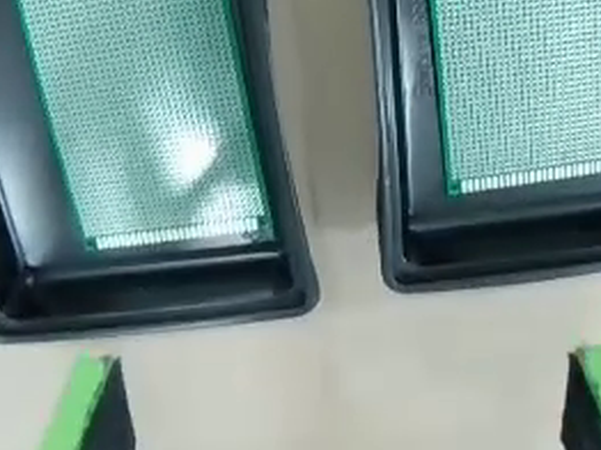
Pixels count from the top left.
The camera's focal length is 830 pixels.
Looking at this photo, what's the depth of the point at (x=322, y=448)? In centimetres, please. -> Approx. 39.7 cm.
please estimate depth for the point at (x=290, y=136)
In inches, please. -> Approx. 12.6 in.
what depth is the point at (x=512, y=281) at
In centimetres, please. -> Approx. 31.4 cm.
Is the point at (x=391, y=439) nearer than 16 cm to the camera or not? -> No.
